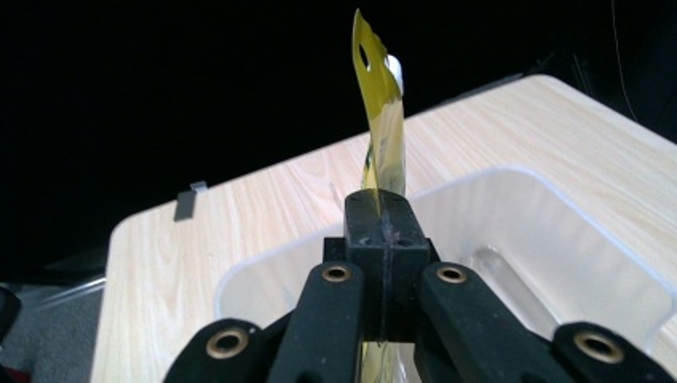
Q: Now find how far the container at (561, 240) is from pixel (142, 259). Reply in plain English.
A: Around 38.5 cm.
Q: what depth is the container at (561, 240) at
Reply in plain English.
A: That's 23.9 cm.
Q: Tell me the distance from the camera to pixel (508, 232). Reply in plain English.
A: Looks like 28.8 cm.
Q: which of pixel (142, 259) and pixel (537, 281) does the camera see from farther away
Reply in plain English.
A: Pixel (142, 259) is farther.
Q: Determine whether pixel (589, 260) is located at a distance greater than 10 cm from the camera. (yes/no)
A: Yes
Q: Using depth, how far is pixel (537, 281) from pixel (519, 213)? Reply in plain English.
A: About 6.0 cm apart.
